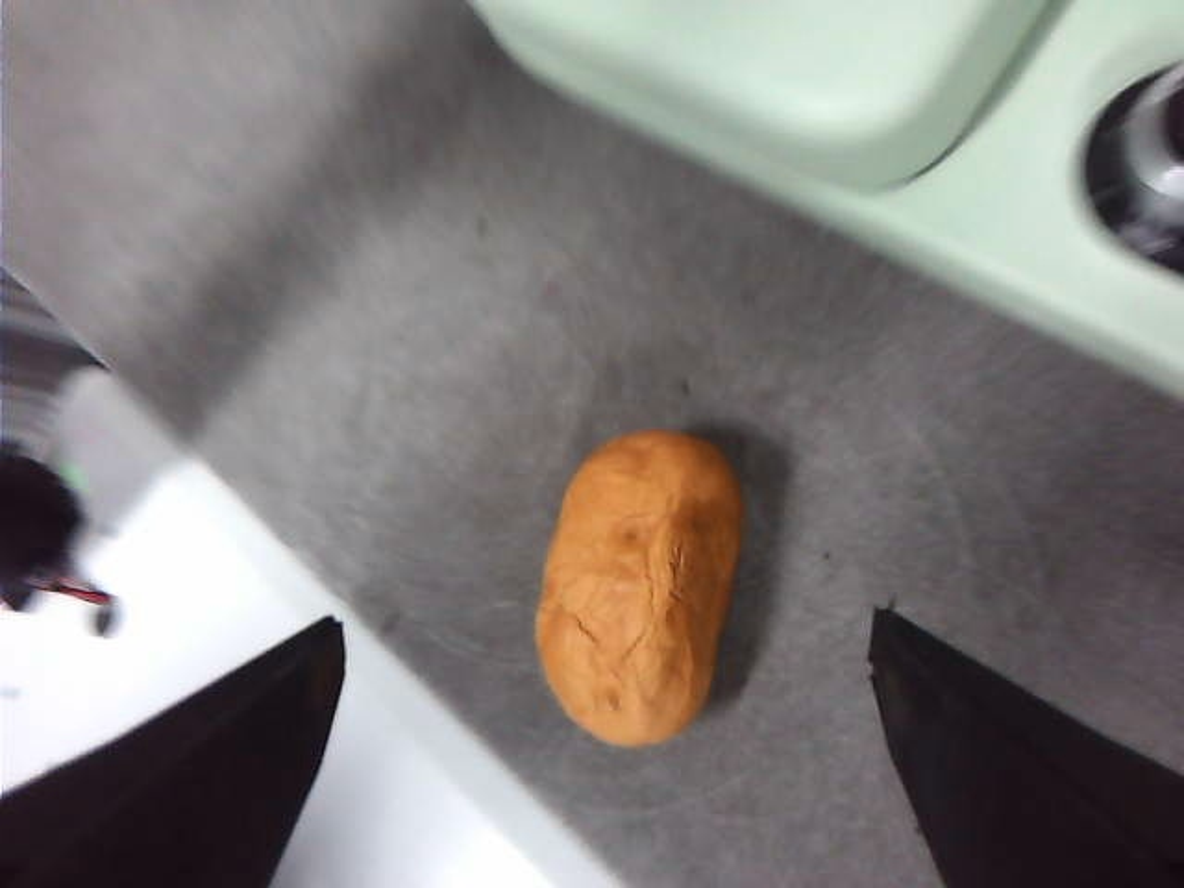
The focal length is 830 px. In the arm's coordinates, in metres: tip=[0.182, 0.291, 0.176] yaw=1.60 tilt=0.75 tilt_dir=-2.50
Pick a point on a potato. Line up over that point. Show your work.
Potato: pixel (641, 583)
Spot straight below the gripper: (839, 638)
Offset right in the picture ~ -0.043 m
Offset up in the picture ~ 0.013 m
Picture right, in the arm's axes = (cos(yaw), sin(yaw)) = (cos(1.60), sin(1.60)) = (-0.029, 1.000)
Picture up, in the arm's axes = (-sin(yaw), cos(yaw)) = (-1.000, -0.029)
Move = offset right * picture right + offset up * picture up = -0.043 * (-0.029, 1.000) + 0.013 * (-1.000, -0.029) = (-0.012, -0.043) m
Target = tip + move = (0.182, 0.291) + (-0.012, -0.043) = (0.170, 0.248) m
Length of the move = sqrt((-0.012)**2 + (-0.043)**2) = 0.045 m
Lined up already (within 0.02 m)? 0.045 >= 0.02, so no
